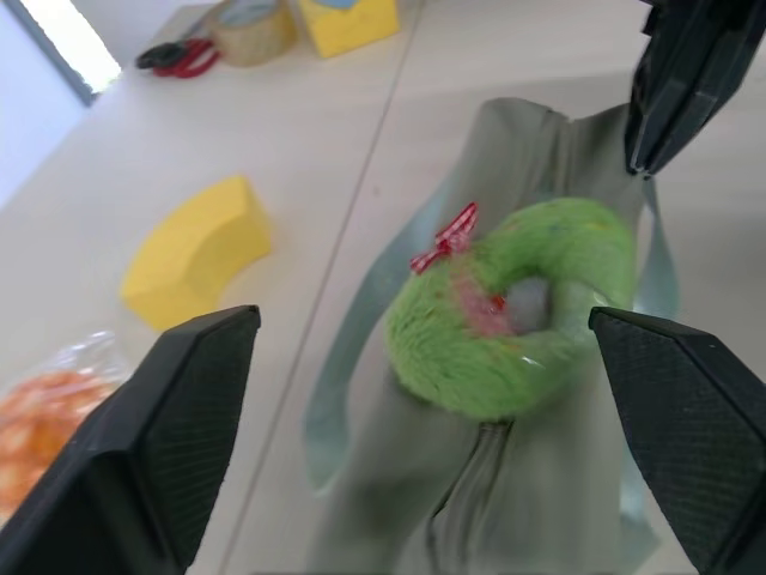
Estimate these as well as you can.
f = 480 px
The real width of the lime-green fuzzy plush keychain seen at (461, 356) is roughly 7.5 centimeters.
